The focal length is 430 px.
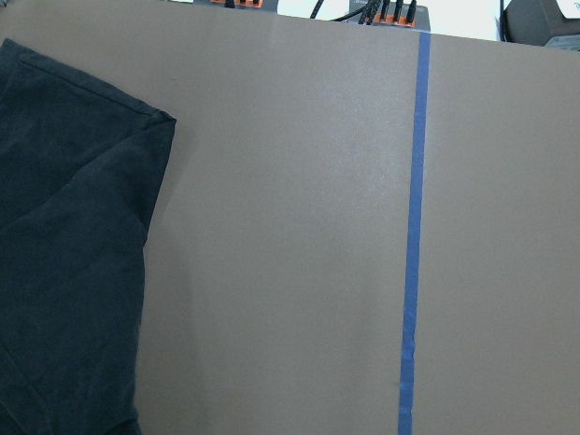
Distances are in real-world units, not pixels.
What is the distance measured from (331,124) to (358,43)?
0.086 metres

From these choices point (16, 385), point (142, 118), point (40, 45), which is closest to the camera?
point (16, 385)

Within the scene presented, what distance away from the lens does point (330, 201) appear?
35.0 centimetres

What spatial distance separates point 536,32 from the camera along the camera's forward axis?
0.465 meters

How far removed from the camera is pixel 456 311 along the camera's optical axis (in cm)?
32.9

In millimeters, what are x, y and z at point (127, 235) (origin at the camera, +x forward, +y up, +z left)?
(328, -14, 123)

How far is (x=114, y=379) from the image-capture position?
0.985ft

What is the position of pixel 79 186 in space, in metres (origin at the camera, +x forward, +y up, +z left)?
(0.342, 0.025, 0.166)

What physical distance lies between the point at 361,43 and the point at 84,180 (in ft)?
0.874

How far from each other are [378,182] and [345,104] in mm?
76

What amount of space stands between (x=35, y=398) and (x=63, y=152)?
0.186 meters

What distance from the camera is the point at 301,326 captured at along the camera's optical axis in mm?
322

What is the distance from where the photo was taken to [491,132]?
372 mm

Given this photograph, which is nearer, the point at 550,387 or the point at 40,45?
the point at 550,387

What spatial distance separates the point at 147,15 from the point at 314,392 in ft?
1.154

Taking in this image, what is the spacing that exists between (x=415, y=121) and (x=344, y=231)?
0.117 meters

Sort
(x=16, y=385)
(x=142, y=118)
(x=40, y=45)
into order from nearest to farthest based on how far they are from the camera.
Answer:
(x=16, y=385) < (x=142, y=118) < (x=40, y=45)

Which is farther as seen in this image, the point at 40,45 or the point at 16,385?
the point at 40,45

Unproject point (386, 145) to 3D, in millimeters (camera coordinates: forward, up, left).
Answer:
(365, 61, -82)

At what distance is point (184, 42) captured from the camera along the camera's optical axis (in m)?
0.385

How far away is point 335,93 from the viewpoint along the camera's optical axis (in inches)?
14.84

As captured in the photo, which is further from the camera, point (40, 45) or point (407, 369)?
point (40, 45)

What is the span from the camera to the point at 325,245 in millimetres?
340
